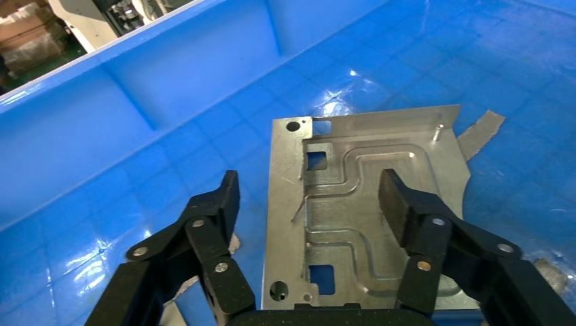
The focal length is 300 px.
The camera sees the spot at (81, 191) at a depth of 0.337 m.
The camera sees the spot at (491, 14) at a depth of 0.378 m.
The camera sees the spot at (19, 238) at a depth of 0.314 m.
The camera sees the spot at (389, 44) at a depth of 0.382 m.
The camera sees the spot at (54, 195) at a depth of 0.337 m.
The camera sees the spot at (170, 195) at a depth of 0.301 m.
